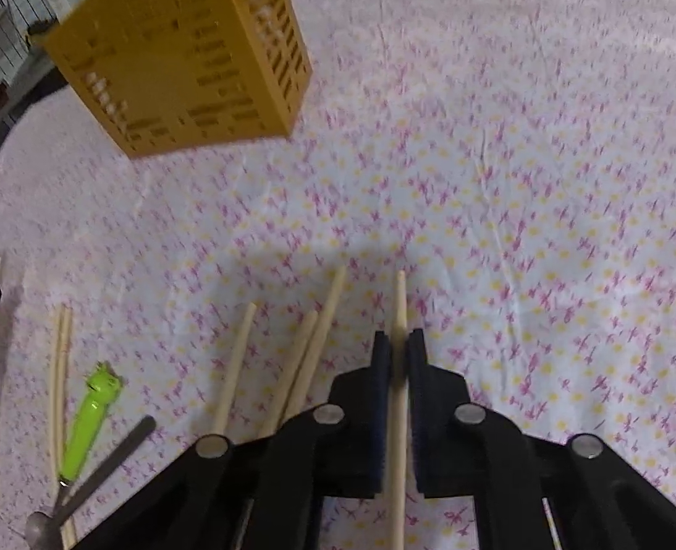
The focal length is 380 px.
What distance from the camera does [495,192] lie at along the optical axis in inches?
6.93

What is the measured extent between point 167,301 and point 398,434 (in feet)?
0.476

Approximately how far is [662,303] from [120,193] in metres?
0.347

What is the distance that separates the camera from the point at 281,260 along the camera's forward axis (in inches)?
7.54

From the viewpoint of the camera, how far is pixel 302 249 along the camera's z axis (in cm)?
19.1

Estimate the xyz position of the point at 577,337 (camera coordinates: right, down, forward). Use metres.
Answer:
(0.100, 0.029, 0.137)

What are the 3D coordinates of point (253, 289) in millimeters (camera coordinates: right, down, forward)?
(-43, 7, 189)

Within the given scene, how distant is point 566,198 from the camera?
6.43 inches

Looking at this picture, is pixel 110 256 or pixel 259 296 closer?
pixel 259 296

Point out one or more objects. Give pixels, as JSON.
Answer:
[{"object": "dark grey metal spoon", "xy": [92, 479]}]

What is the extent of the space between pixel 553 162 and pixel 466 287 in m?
0.089

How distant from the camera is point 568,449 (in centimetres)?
5.8

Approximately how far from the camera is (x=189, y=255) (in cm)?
20.9

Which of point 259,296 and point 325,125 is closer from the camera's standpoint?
point 259,296

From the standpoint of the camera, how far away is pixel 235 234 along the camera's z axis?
20.6 centimetres

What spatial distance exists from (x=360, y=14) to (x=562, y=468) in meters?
0.344

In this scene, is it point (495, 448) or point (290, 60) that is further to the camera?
point (290, 60)

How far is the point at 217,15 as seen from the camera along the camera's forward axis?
15.3 centimetres
